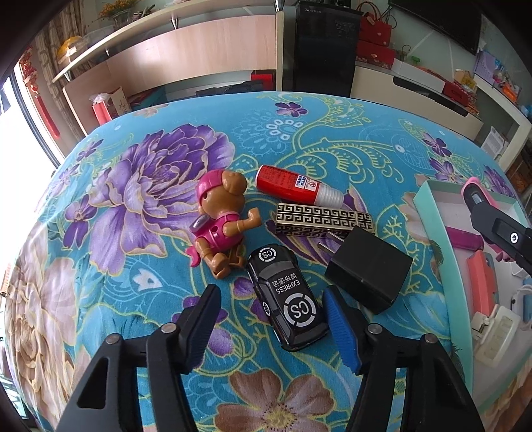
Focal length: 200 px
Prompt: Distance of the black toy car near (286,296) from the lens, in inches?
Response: Estimated at 4.5 in.

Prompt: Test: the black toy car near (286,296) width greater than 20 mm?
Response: Yes.

